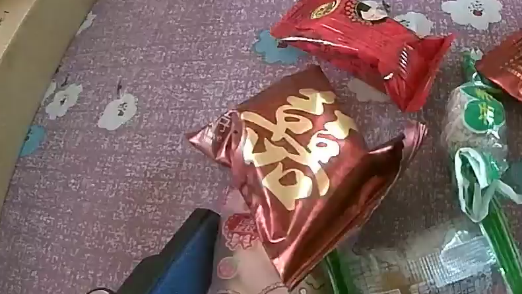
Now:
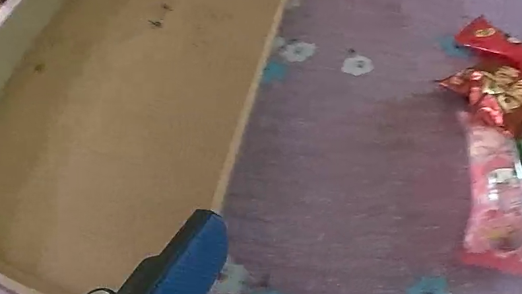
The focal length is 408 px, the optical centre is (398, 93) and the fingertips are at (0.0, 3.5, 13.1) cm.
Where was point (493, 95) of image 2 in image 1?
[263, 168]
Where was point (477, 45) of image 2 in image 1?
[307, 35]
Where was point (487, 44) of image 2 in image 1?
[323, 32]
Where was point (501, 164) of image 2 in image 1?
out of view
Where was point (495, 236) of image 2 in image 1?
out of view
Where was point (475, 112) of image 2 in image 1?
[243, 197]
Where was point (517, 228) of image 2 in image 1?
out of view
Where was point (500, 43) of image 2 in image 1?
[344, 25]
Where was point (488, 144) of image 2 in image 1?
[243, 286]
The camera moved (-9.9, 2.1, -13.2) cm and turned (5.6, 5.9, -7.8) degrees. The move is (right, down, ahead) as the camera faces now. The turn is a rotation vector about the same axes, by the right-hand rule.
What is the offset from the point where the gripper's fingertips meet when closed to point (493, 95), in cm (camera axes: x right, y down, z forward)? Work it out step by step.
Match in image 1: (263, 168)
Lens distortion: small
Without the rotation = (263, 168) rotated by (-5.6, -5.9, 7.8) degrees = (199, 191)
Disparity in x = 199 - 493 = -294 px
Pixels from centre = 199 - 398 = -199 px
Depth = (focal length * move right - pixels from centre * move ahead) / disparity = (408 * (-9.9) - (-199) * (-13.2)) / (-294) = (-4039.2 - 2626.8) / (-294) = -6666 / (-294) = 22.7 cm
Right of the camera = (x - centre x) * depth / focal length = (493 - 398) * 22.7 / 408 = 5.3 cm
Down from the camera = (y - centre y) * depth / focal length = (95 - 93) * 22.7 / 408 = 0.1 cm
From the fingertips = (right, down, depth) - fingertips = (5.3, 0.1, 22.7) - (0.0, 3.5, 13.1) = (5.3, -3.4, 9.6) cm
Would closing now pinch that exact spot? no
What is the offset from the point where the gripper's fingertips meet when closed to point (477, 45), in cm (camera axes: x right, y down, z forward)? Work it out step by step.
Match in image 1: (307, 35)
Lens distortion: small
Without the rotation = (307, 35) rotated by (-5.6, -5.9, 7.8) degrees = (269, 59)
Disparity in x = 269 - 477 = -208 px
Pixels from centre = 269 - 398 = -129 px
Depth = (focal length * move right - pixels from centre * move ahead) / disparity = (408 * (-9.9) - (-129) * (-13.2)) / (-208) = (-4039.2 - 1702.8) / (-208) = -5742 / (-208) = 27.6 cm
Right of the camera = (x - centre x) * depth / focal length = (477 - 398) * 27.6 / 408 = 5.3 cm
Down from the camera = (y - centre y) * depth / focal length = (45 - 93) * 27.6 / 408 = -3.2 cm
From the fingertips = (right, down, depth) - fingertips = (5.3, -3.2, 27.6) - (0.0, 3.5, 13.1) = (5.3, -6.7, 14.5) cm
Would closing now pinch that exact spot? no
